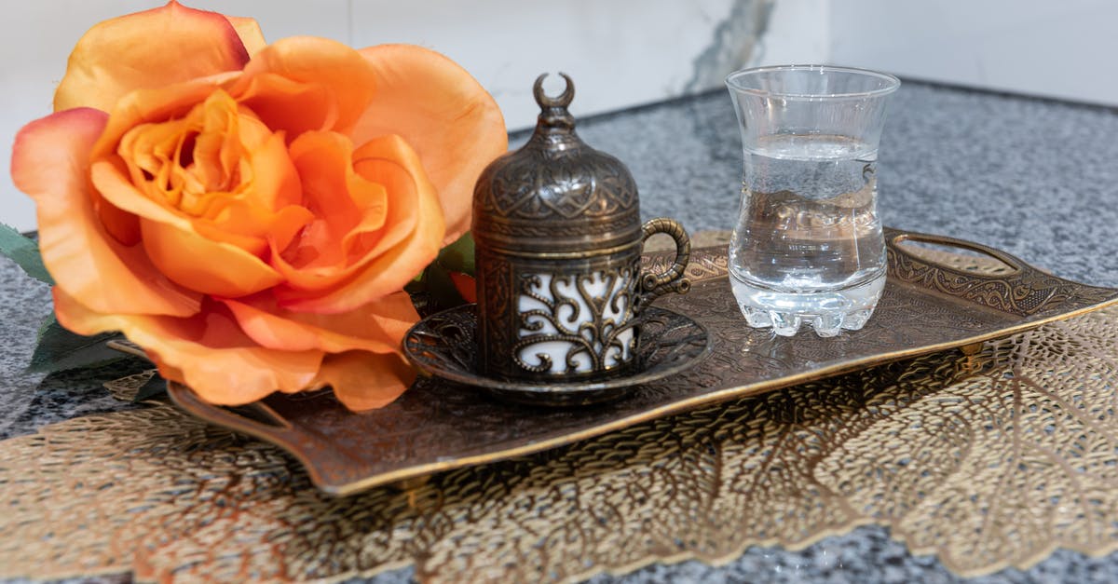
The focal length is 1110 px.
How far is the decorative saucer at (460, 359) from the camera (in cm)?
50.5
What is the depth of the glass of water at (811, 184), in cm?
58.0
